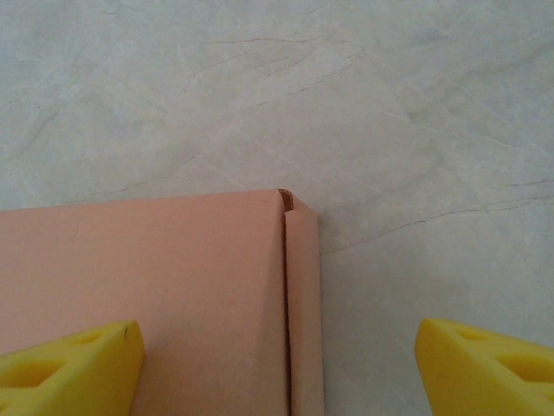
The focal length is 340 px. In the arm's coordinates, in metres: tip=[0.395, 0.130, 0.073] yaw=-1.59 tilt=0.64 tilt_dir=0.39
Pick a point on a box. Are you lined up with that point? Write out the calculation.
Box: at (214, 273)
Where the gripper would land if it went straight down: (288, 328)
Gap right in the picture: about -0.022 m
Gap up in the picture: about 0.017 m
Picture right, in the arm's axes = (cos(yaw), sin(yaw)) = (cos(-1.59), sin(-1.59)) = (-0.019, -1.000)
Picture up, in the arm's axes = (-sin(yaw), cos(yaw)) = (1.000, -0.019)
Move = gap right * picture right + gap up * picture up = -0.022 * (-0.019, -1.000) + 0.017 * (1.000, -0.019) = (0.017, 0.022) m
New position = tip + move = (0.395, 0.130) + (0.017, 0.022) = (0.412, 0.152) m
Length of the move = sqrt(0.017^2 + 0.022^2) = 0.028 m
Lined up (within 0.02 m)? 0.028 >= 0.02, so no
